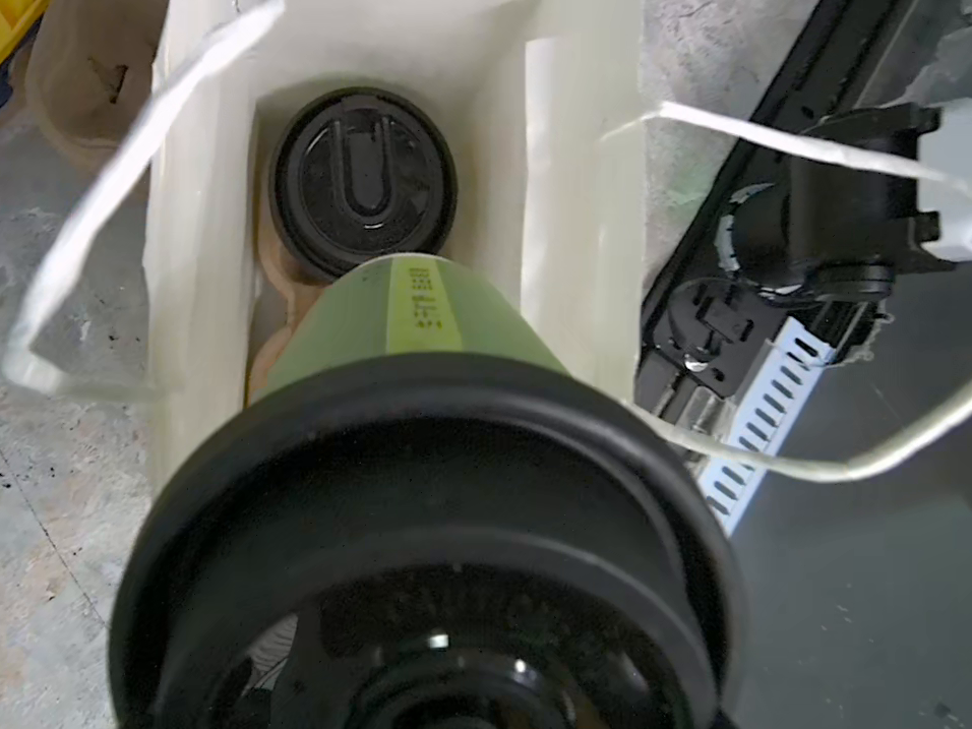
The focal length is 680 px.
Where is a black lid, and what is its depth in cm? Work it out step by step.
Position in the image: (365, 175)
Endpoints: (271, 200), (449, 156)
Span in pixels = √((449 − 271)² + (200 − 156)²) = 183 px
Actual span ≈ 8.4 cm
Depth = focal length × actual span / span in pixels = 680 × 8.4 / 183 = 31.2 cm
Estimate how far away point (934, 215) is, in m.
0.313
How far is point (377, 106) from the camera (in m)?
0.309
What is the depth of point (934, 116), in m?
0.321
